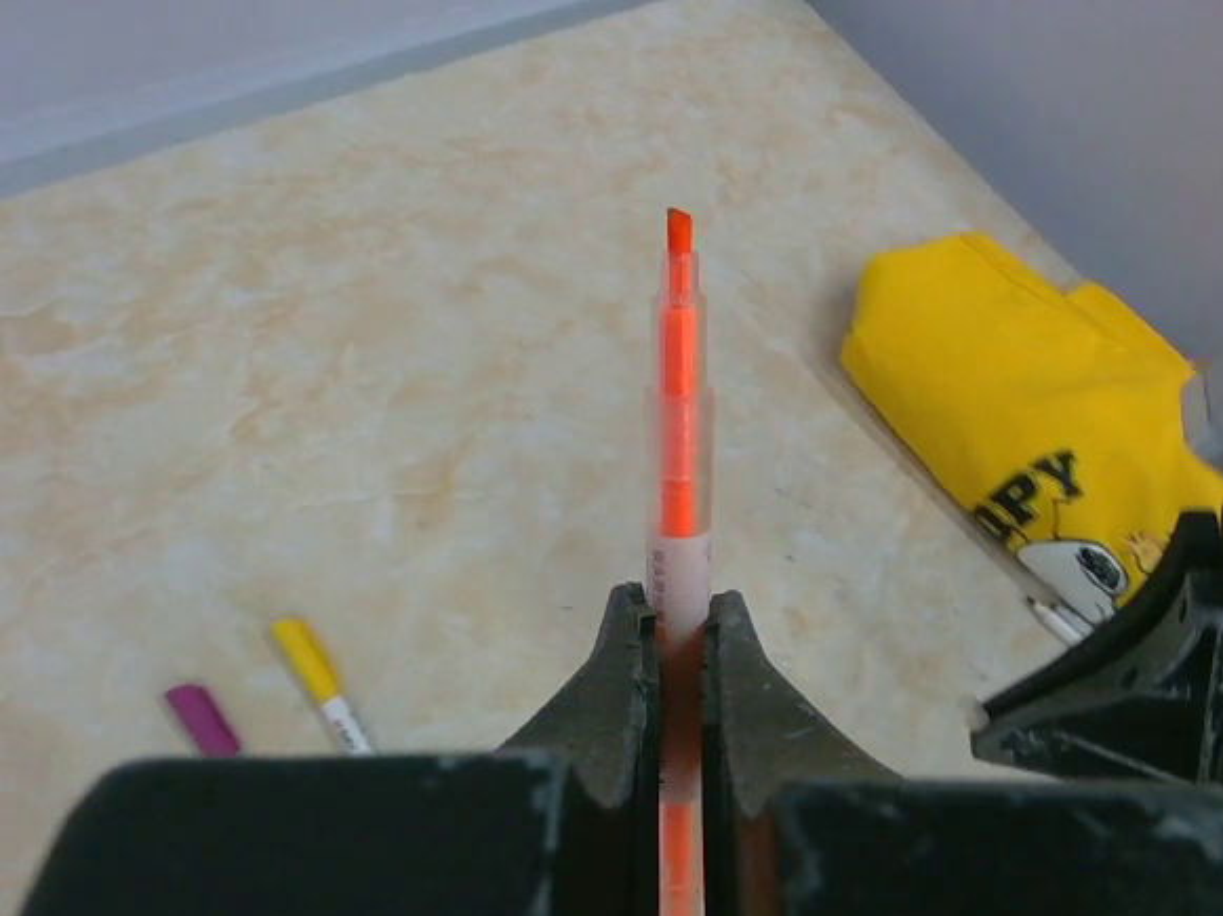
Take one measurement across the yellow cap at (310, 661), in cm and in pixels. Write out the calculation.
True size ≈ 4.1 cm
Edges: (284, 618), (332, 698)
Size in the image = √((332 − 284)² + (698 − 618)²) = 93 px
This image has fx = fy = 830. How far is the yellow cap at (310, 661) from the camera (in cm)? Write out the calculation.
Distance from the camera = focal length × true size / size in the image = 830 × 4.1 / 93 = 36.6 cm
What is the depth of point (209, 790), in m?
0.034
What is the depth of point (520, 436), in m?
0.448
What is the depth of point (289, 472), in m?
0.399
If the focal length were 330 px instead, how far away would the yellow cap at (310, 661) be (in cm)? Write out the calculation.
Distance from the camera = focal length × true size / size in the image = 330 × 4.1 / 93 = 14.5 cm
